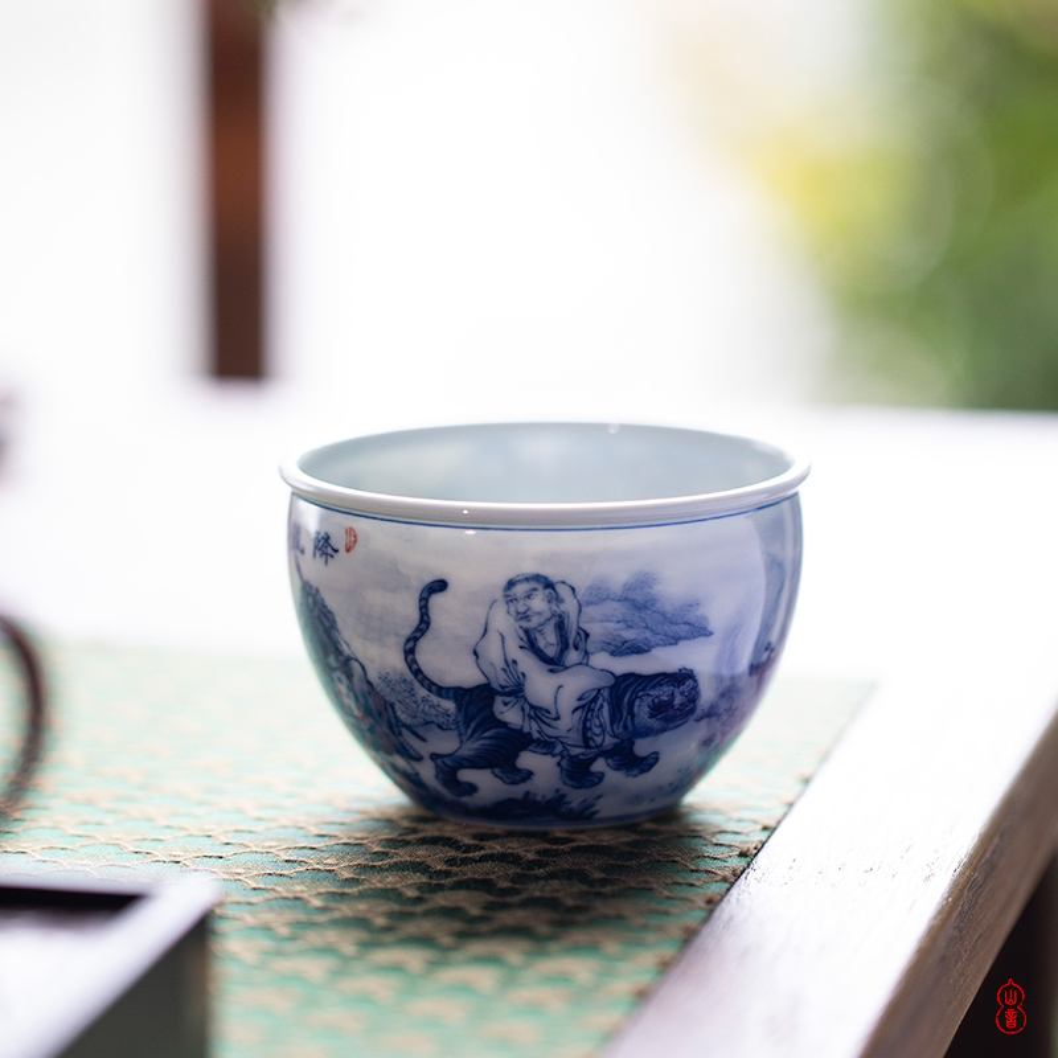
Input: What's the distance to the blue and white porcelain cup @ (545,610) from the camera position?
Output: The range from the camera to the blue and white porcelain cup @ (545,610) is 28.4 cm.
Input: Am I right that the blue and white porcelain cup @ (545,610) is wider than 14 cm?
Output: nope
